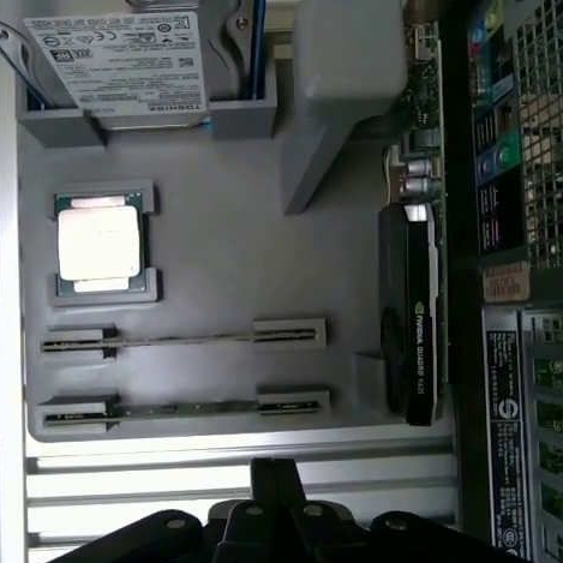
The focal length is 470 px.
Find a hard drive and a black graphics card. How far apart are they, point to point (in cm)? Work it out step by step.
Hard drive: at (136, 63), depth: about 19.3 cm
Black graphics card: at (406, 225), depth: about 18.2 cm
Difference in the image plane: about 12.7 cm
Depth difference = 19.3 - 18.2 = 1.1 cm
Straight-line distance = sqrt(difference in the image plane^2 + depth difference^2) = sqrt(12.7^2 + 1.1^2) = 12.7 cm
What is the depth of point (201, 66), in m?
0.198
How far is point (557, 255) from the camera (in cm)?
18.8
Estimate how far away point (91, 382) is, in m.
0.254
